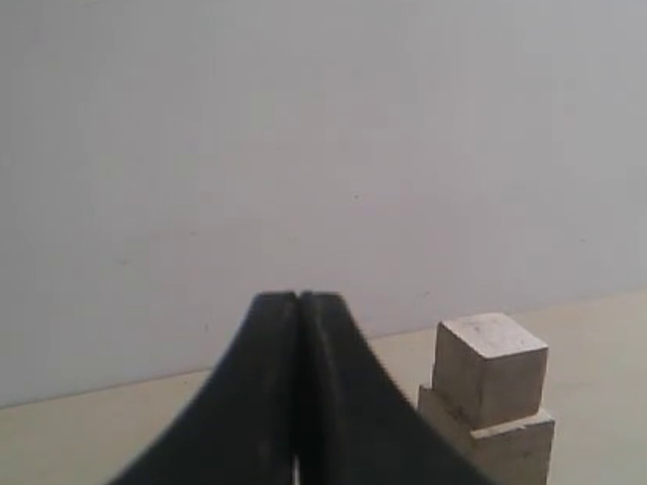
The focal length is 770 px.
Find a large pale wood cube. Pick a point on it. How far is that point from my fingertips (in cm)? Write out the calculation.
Where the fingertips would meet: pixel (308, 349), depth ≈ 12.0 cm
Large pale wood cube: pixel (490, 366), depth ≈ 37.6 cm
Ahead = object depth - fingertip depth = 37.6 - 12.0 = 25.6 cm
Right of the fingertips ≈ 9.2 cm
Down from the fingertips ≈ 7.6 cm
Straight-line distance = √(ahead² + right² + down²) = √(25.6² + 9.2² + 7.6²) = 28.2 cm
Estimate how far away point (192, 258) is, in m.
0.73
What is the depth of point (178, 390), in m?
0.73
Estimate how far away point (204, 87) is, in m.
0.68
